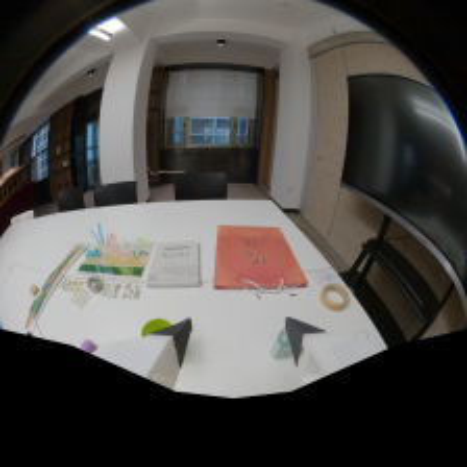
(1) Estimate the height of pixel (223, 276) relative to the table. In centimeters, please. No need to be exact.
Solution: 2
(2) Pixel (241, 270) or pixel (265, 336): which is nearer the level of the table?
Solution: pixel (265, 336)
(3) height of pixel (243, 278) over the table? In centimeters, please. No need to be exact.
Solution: 2
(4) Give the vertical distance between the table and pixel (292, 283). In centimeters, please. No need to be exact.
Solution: 2
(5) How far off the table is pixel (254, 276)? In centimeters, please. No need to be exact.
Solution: 2
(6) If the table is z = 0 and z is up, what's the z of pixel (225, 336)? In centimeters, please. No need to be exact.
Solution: 0
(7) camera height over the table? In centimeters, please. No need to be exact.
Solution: 40
